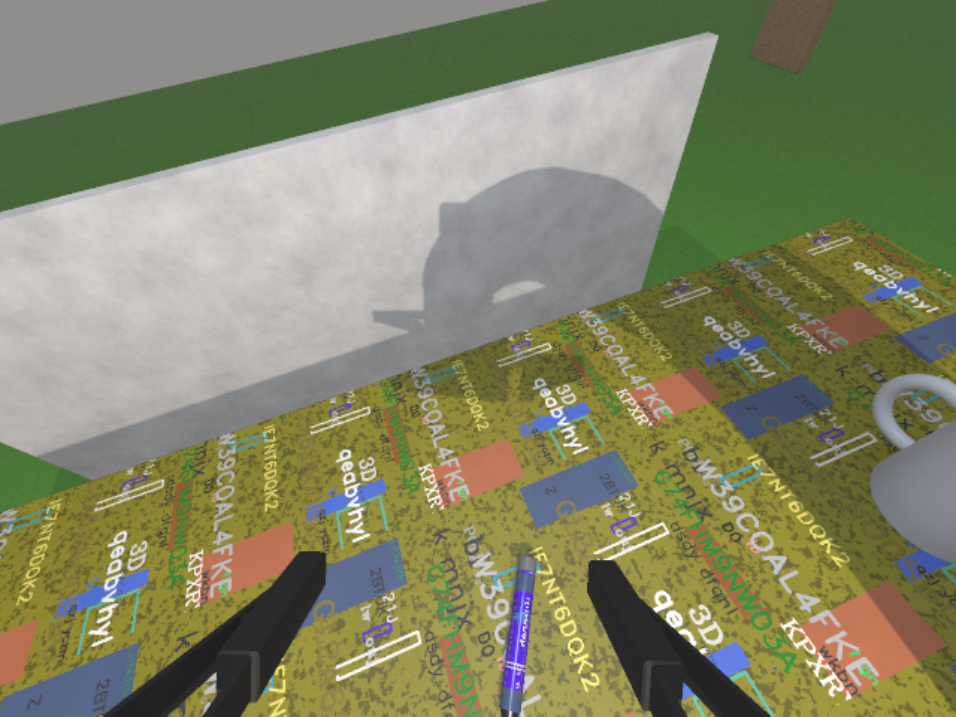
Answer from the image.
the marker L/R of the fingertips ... Right.
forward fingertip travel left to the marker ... 10.0cm.
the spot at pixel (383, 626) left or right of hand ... Left.
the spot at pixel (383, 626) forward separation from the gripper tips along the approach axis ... 12.3cm.
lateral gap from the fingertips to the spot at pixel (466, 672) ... 0.2cm right.
